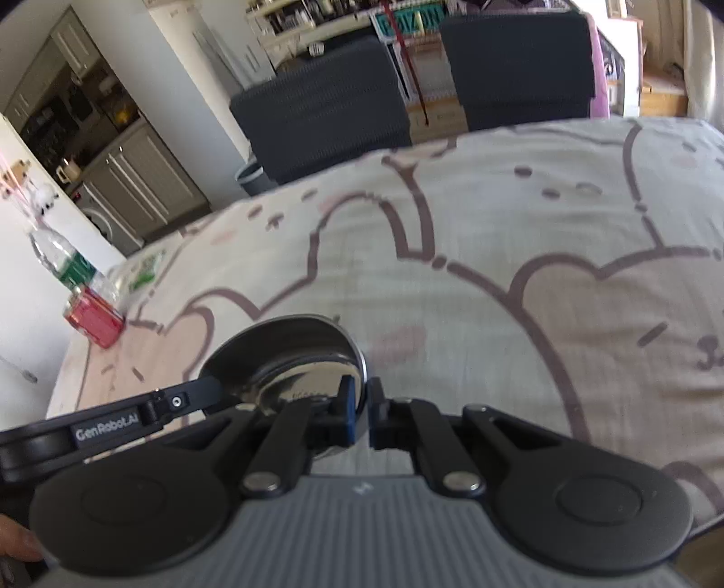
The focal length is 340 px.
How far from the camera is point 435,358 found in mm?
236

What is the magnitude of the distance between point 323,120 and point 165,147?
1.728m

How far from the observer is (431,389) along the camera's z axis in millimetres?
224

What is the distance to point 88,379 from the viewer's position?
0.392m

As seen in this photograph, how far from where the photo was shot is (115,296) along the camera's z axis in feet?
1.616

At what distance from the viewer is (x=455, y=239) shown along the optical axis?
292mm

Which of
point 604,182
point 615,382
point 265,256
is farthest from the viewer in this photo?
point 265,256

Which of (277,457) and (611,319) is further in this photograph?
(611,319)

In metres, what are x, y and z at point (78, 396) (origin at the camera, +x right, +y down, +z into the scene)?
(-0.454, 0.143, 0.382)

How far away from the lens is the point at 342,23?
4.199 feet

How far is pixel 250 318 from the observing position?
1.075ft

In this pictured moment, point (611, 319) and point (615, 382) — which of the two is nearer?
point (615, 382)

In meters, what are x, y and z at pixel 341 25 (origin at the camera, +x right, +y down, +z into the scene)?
(-0.103, -1.468, 1.289)

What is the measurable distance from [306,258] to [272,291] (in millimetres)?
50

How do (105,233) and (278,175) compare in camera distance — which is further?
(105,233)

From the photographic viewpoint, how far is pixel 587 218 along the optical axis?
252 millimetres

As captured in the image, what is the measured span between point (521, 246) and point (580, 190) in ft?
0.347

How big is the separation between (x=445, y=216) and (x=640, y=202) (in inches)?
8.27

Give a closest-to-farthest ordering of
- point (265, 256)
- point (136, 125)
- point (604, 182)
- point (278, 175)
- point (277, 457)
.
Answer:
1. point (277, 457)
2. point (604, 182)
3. point (265, 256)
4. point (278, 175)
5. point (136, 125)

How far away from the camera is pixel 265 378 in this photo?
0.204 metres

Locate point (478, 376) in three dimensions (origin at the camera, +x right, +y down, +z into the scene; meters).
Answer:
(0.080, 0.047, 0.217)

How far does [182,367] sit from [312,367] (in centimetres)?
21.3

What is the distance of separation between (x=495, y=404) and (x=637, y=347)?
0.116m
